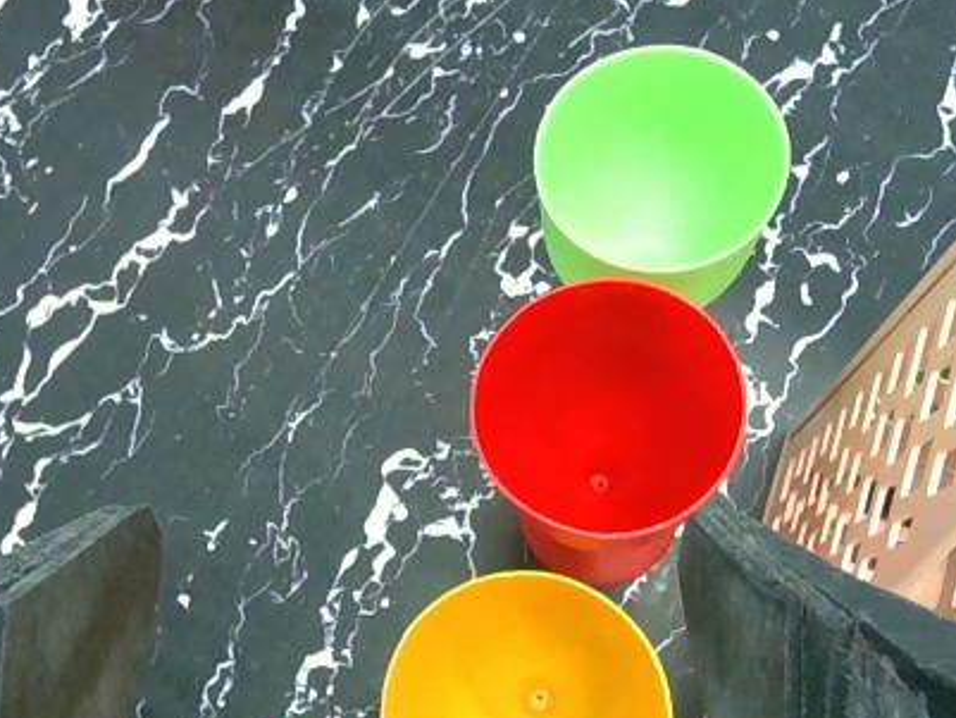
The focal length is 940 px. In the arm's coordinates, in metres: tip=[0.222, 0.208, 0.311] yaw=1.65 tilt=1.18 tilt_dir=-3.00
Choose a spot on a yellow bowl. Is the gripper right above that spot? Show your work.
Yellow bowl: pixel (525, 702)
Going straight down, the gripper lands at: (499, 616)
Error right in the picture ≈ 0.003 m
Error up in the picture ≈ -0.027 m
Picture right, in the arm's axes = (cos(yaw), sin(yaw)) = (cos(1.65), sin(1.65)) = (-0.079, 0.997)
Picture up, in the arm's axes = (-sin(yaw), cos(yaw)) = (-0.997, -0.079)
Move = error right × picture right + error up × picture up = 0.003 × (-0.079, 0.997) + (-0.027) × (-0.997, -0.079) = (0.027, 0.005) m
Goal = tip + move = (0.222, 0.208) + (0.027, 0.005) = (0.249, 0.213) m
Distance to move = √(0.027² + 0.005²) = 0.027 m
Lined up (within 0.02 m)? 0.027 ≥ 0.02, so no
